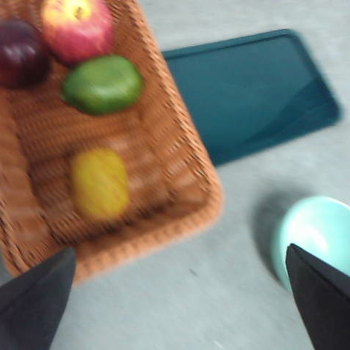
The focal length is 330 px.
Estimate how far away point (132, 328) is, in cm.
32.2
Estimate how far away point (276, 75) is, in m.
0.471
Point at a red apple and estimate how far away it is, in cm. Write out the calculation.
Position in the image: (78, 28)
Endpoints: (44, 32), (112, 32)
Apparent size = 112 - 44 = 68 px
True size ~ 6.5 cm
Depth = focal length * true size / apparent size = 330 * 6.5 / 68 = 31.5 cm
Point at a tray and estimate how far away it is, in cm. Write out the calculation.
Position in the image: (252, 91)
Endpoints: (236, 38), (275, 145)
Apparent size = sqrt((275 - 236)**2 + (145 - 38)**2) = 114 px
True size ~ 16.5 cm
Depth = focal length * true size / apparent size = 330 * 16.5 / 114 = 47.8 cm
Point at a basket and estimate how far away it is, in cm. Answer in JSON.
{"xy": [184, 156], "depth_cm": 33.9}
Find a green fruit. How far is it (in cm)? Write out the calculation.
Position in the image: (103, 84)
Endpoints: (62, 96), (141, 76)
Apparent size = sqrt((141 - 62)**2 + (96 - 76)**2) = 81 px
True size ~ 8.3 cm
Depth = focal length * true size / apparent size = 330 * 8.3 / 81 = 33.8 cm
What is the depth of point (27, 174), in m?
0.326
